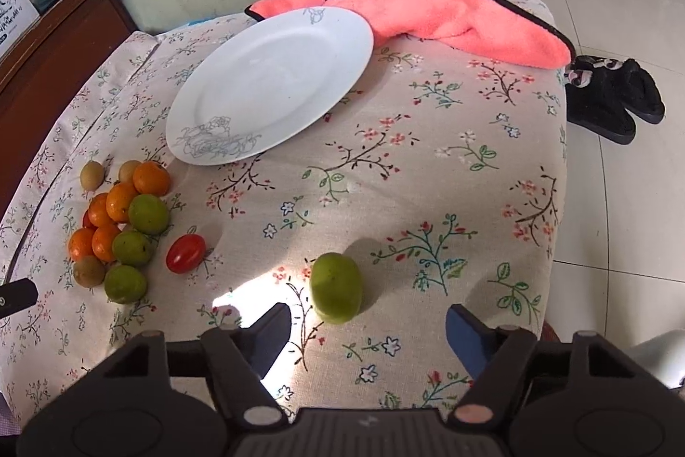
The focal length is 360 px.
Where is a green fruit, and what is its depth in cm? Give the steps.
Pixel: (336, 276)
Opposite edges: (336, 253), (336, 323)
Size in pixels = 323 − 253 = 70 px
Actual size ≈ 3.5 cm
Depth = focal length × actual size ÷ size in pixels = 360 × 3.5 ÷ 70 = 18.0 cm
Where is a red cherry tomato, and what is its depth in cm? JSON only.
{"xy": [186, 252], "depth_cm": 20.7}
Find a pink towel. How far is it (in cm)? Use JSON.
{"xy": [462, 15], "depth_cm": 25.1}
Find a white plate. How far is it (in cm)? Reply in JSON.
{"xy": [282, 72], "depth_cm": 29.2}
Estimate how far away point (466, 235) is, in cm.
19.3
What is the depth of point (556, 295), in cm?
46.7
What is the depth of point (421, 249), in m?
0.194
